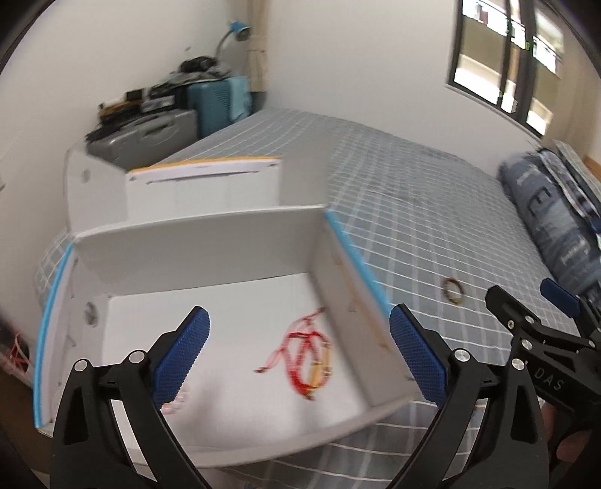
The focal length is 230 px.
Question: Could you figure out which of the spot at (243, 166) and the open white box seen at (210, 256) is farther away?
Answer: The spot at (243, 166).

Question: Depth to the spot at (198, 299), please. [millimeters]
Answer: 294 mm.

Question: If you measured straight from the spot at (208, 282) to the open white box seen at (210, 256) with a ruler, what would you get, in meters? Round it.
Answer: 0.05 m.

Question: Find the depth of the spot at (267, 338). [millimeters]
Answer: 269 mm.

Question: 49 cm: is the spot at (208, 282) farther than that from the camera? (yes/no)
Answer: No.

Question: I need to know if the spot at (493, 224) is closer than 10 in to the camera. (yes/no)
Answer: No.

